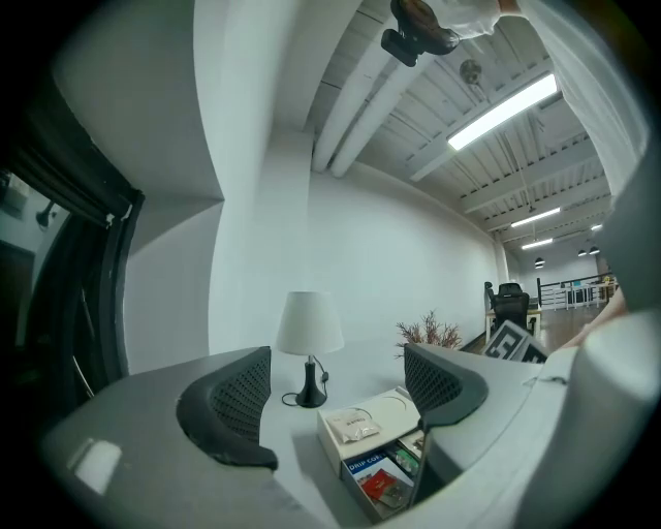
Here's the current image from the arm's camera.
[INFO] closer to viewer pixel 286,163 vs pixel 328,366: pixel 328,366
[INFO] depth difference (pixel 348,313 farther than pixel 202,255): 914 mm
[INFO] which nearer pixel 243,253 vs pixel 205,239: pixel 205,239
